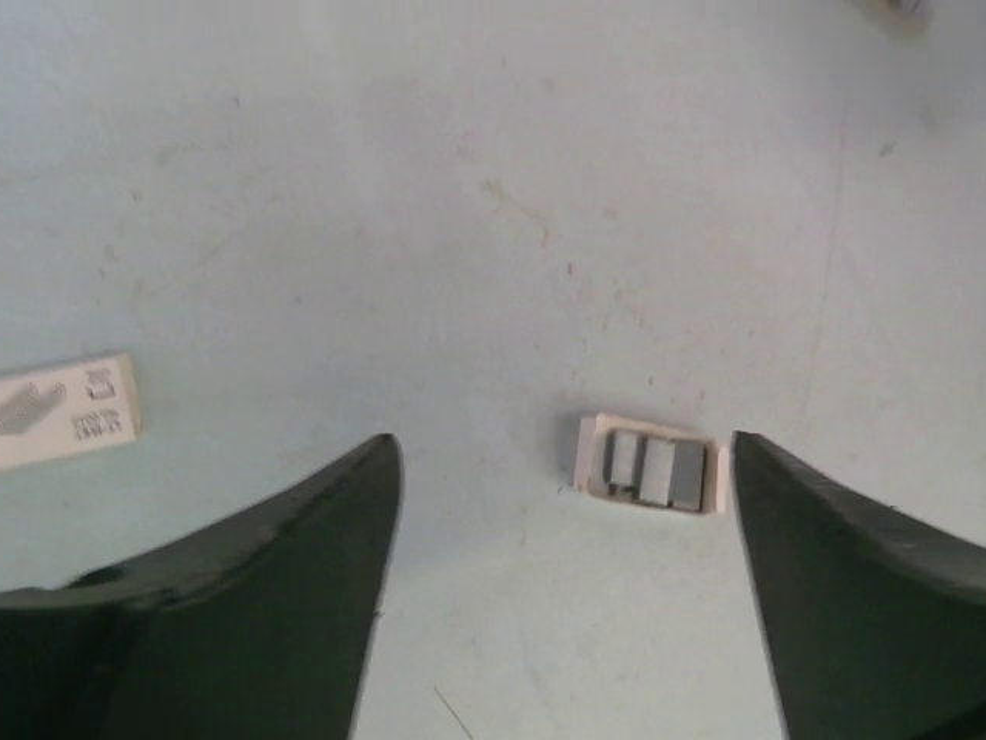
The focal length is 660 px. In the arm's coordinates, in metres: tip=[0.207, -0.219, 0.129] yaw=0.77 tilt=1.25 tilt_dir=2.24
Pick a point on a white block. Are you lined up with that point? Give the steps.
White block: at (19, 420)
Going straight down, the gripper lands at: (484, 521)
Offset right in the picture ~ -0.155 m
Offset up in the picture ~ 0.025 m
Picture right, in the arm's axes = (cos(yaw), sin(yaw)) = (cos(0.77), sin(0.77)) = (0.718, 0.696)
Picture up, in the arm's axes = (-sin(yaw), cos(yaw)) = (-0.696, 0.718)
Move = offset right * picture right + offset up * picture up = -0.155 * (0.718, 0.696) + 0.025 * (-0.696, 0.718) = (-0.129, -0.090) m
Target = tip + move = (0.207, -0.219) + (-0.129, -0.090) = (0.078, -0.309) m
Length of the move = sqrt((-0.129)**2 + (-0.090)**2) = 0.157 m
Lined up (within 0.02 m)? 0.157 >= 0.02, so no
